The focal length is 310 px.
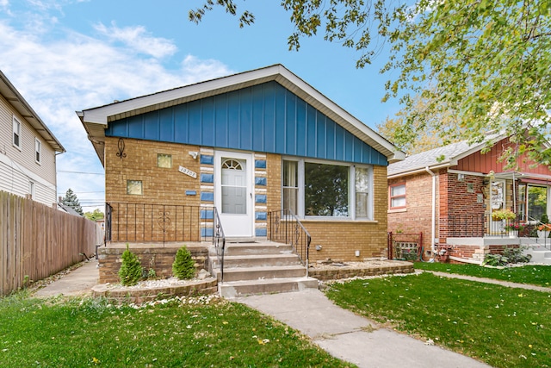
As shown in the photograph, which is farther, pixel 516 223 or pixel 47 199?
pixel 47 199

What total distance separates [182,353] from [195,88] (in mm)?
5751

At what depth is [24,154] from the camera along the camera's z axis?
12.8 m

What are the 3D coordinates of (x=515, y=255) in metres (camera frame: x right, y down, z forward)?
(9.08, 2.71, 11.67)

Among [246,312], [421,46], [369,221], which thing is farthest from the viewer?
[369,221]

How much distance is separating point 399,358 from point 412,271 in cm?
590

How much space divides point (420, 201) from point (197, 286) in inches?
425

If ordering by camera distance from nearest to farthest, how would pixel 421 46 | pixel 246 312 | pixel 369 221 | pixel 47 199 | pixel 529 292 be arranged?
pixel 246 312 < pixel 421 46 < pixel 529 292 < pixel 369 221 < pixel 47 199

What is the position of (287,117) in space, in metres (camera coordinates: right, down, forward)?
(0.32, -1.82, 8.46)

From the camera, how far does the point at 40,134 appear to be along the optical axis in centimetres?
1489

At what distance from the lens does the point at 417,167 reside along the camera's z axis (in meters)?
12.8

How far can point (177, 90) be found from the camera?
7.02 metres

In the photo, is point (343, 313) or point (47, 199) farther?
point (47, 199)

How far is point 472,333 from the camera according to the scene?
3.99 metres

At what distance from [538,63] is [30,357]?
675 cm

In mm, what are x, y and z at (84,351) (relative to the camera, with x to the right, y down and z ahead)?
(-1956, 1713, 3160)

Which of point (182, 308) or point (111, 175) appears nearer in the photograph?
point (182, 308)

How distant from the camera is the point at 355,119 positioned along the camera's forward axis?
8.84 metres

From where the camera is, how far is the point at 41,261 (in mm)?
7430

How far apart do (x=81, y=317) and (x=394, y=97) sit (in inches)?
254

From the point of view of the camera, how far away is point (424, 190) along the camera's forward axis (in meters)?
13.0

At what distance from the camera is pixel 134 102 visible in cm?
668

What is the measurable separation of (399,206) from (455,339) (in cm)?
1121
